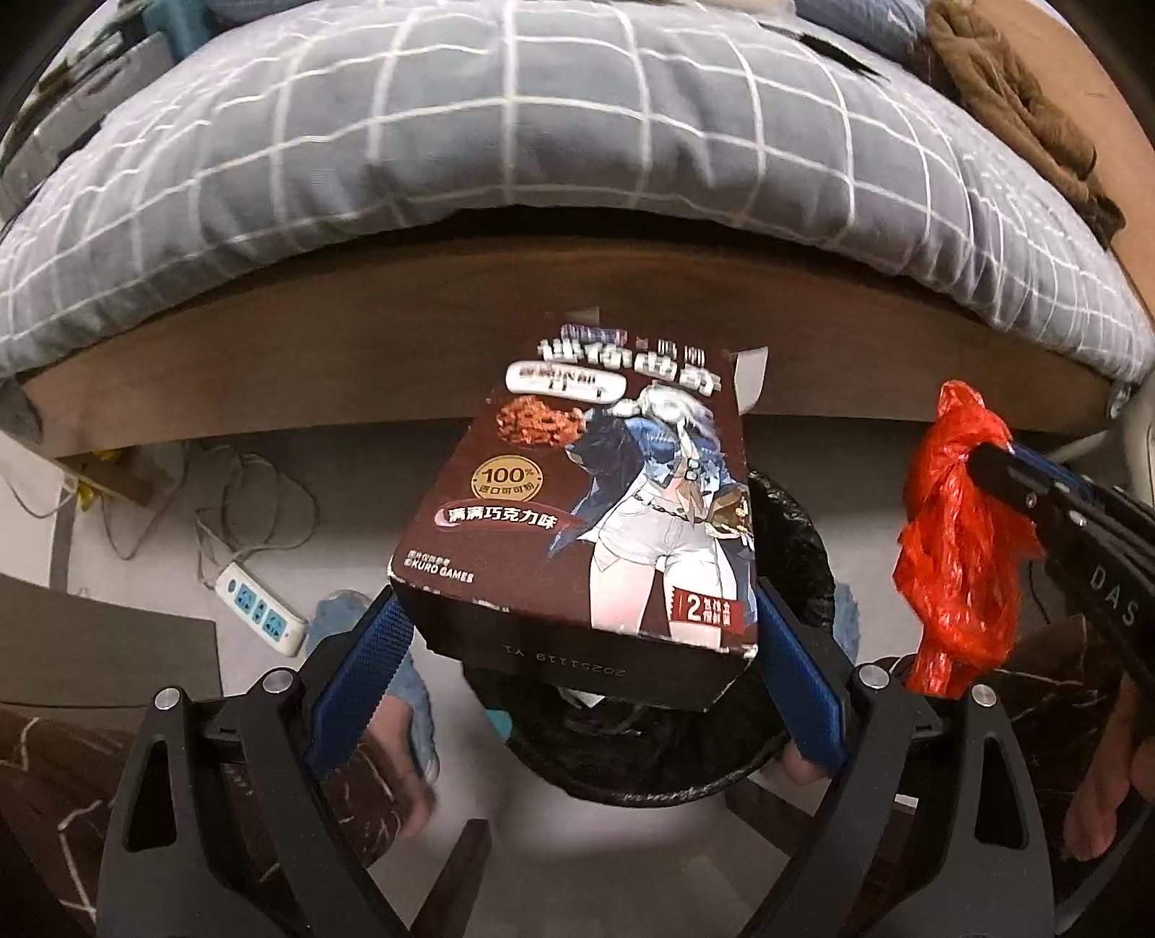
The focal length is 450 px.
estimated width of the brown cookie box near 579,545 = 8.7 cm
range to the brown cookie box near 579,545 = 10.6 cm
